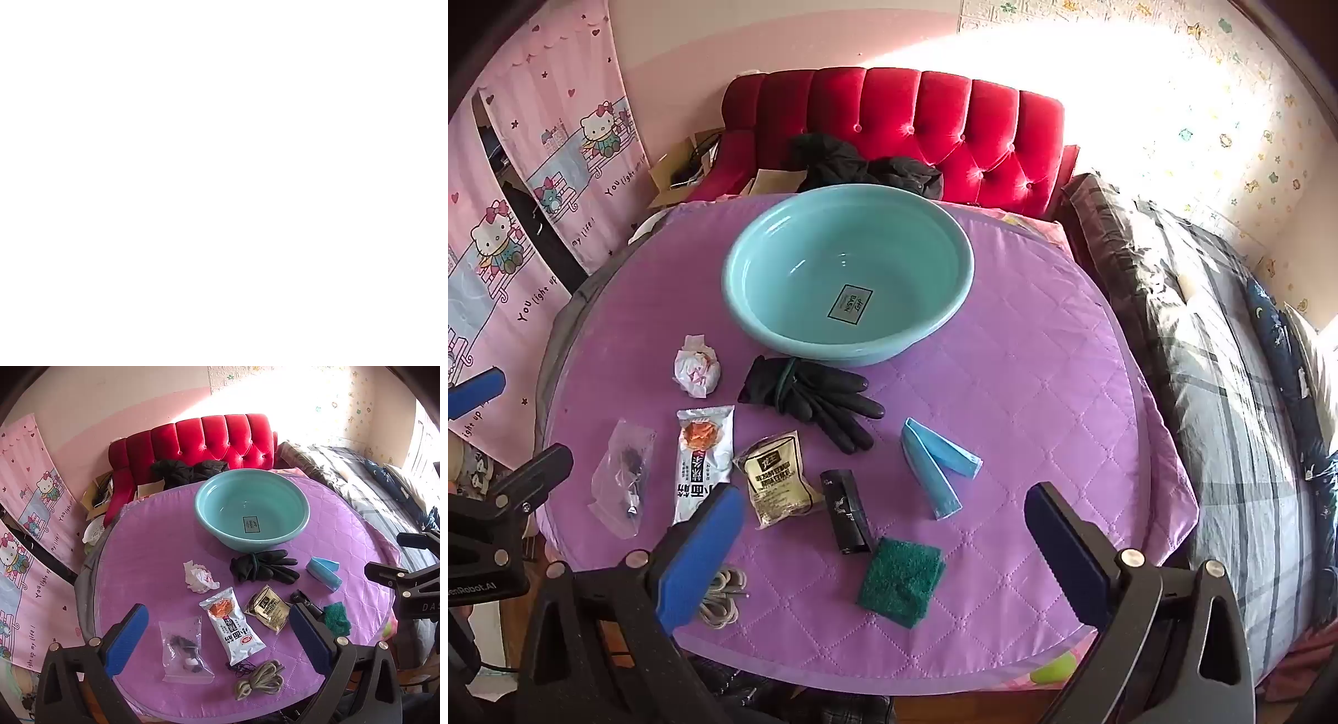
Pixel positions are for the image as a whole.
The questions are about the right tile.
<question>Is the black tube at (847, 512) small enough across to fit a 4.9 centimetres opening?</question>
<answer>yes</answer>
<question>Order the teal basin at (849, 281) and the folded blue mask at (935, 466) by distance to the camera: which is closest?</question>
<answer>the folded blue mask</answer>
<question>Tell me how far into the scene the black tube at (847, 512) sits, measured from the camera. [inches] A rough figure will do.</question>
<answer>approximately 11 inches</answer>
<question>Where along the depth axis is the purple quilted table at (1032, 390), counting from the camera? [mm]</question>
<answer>approximately 365 millimetres</answer>
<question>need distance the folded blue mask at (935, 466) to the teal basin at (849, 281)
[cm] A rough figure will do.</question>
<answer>approximately 27 centimetres</answer>
